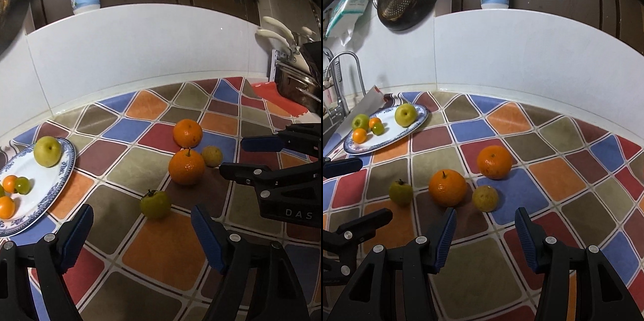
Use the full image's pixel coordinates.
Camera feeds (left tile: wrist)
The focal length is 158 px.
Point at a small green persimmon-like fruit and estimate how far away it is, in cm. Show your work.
Position in the image: (155, 204)
Endpoints: (140, 204), (171, 205)
Size in the image = √((171 − 140)² + (205 − 204)²) = 31 px
True size ≈ 2.9 cm
Distance = focal length × true size ÷ size in the image = 158 × 2.9 ÷ 31 = 14.8 cm
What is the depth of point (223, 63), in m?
0.336
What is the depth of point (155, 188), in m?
0.178
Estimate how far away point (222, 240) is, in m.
0.068
